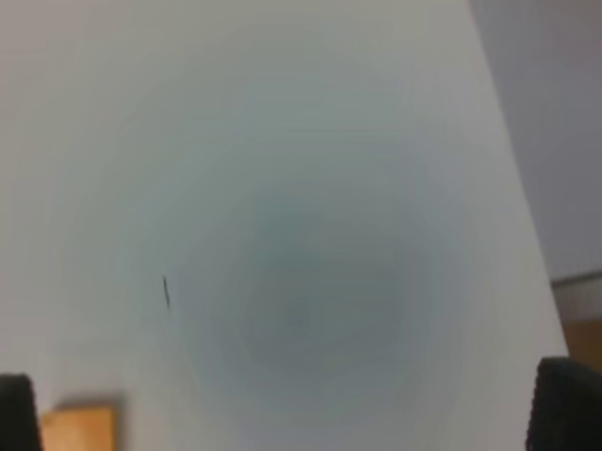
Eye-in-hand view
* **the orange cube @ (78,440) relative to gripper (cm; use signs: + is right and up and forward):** (-10, -18, +21)
